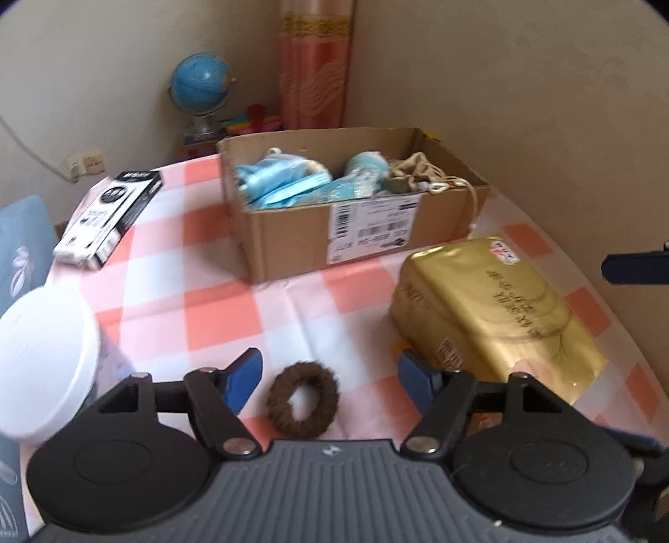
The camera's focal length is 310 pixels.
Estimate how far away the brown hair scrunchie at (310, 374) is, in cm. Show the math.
Real size ≈ 4.0 cm
Edge pixels: (268, 393), (337, 406)
Apparent size = √((337 - 268)² + (406 - 393)²) = 70 px
Depth = focal length × real size / apparent size = 310 × 4.0 / 70 = 17.7 cm
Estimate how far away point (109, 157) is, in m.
0.911
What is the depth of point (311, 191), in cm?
25.4
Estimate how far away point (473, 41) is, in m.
0.332
